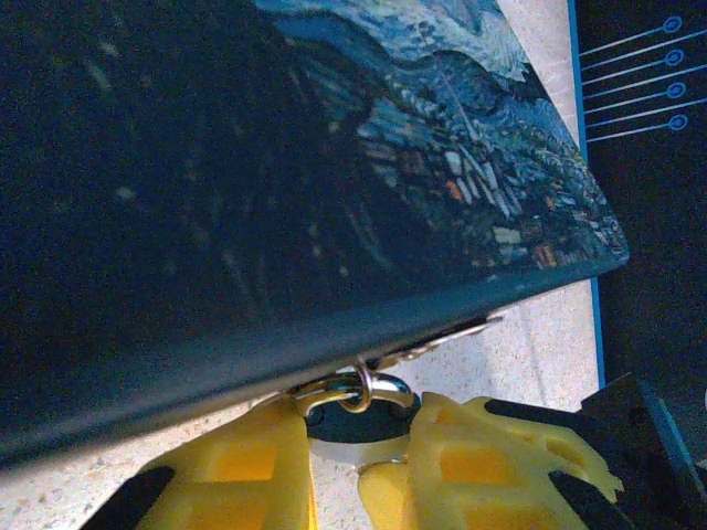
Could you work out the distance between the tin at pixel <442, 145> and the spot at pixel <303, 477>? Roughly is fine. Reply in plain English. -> The Euclidean distance from the tin at pixel <442, 145> to the spot at pixel <303, 477> measures 2 inches.
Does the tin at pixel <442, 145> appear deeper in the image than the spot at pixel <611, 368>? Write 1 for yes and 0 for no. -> 0
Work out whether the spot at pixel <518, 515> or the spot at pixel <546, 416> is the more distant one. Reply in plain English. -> Ranking the spot at pixel <518, 515> and the spot at pixel <546, 416> by depth, the farther comes out as the spot at pixel <546, 416>.
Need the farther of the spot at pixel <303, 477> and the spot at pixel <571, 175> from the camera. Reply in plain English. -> Of the two, the spot at pixel <303, 477> and the spot at pixel <571, 175>, the farther is the spot at pixel <571, 175>.
